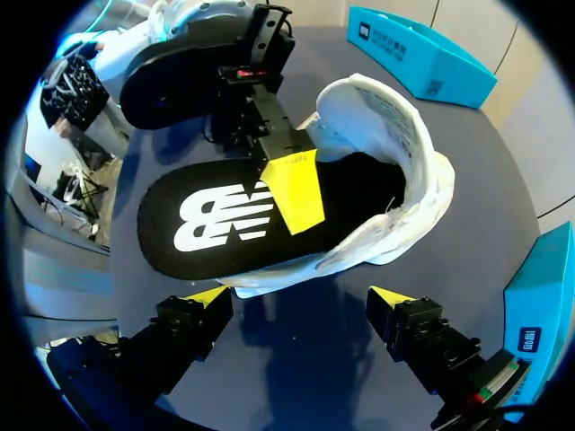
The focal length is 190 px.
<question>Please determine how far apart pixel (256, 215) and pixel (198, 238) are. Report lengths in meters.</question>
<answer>roughly 0.030 m</answer>
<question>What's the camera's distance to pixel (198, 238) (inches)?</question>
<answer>roughly 3.0 in</answer>
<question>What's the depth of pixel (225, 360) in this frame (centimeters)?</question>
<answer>roughly 16.2 cm</answer>
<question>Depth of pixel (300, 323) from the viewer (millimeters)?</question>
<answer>roughly 176 mm</answer>
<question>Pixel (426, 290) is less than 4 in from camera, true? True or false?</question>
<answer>false</answer>
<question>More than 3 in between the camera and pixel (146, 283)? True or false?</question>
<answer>true</answer>
